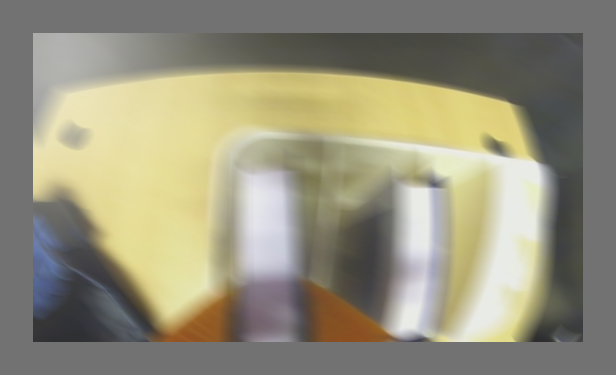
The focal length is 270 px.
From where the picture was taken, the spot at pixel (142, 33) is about 0.25 m away.
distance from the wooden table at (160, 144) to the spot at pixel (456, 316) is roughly 0.50 m
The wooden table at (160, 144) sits 0.37 m from the camera.
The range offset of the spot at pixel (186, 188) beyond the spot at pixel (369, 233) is 0.16 m.
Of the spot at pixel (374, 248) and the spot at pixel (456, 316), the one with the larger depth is the spot at pixel (456, 316).
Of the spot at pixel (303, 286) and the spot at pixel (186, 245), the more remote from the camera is the spot at pixel (186, 245).
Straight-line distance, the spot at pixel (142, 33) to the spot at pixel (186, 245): 0.36 m.
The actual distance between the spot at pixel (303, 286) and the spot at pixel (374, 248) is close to 0.06 m.
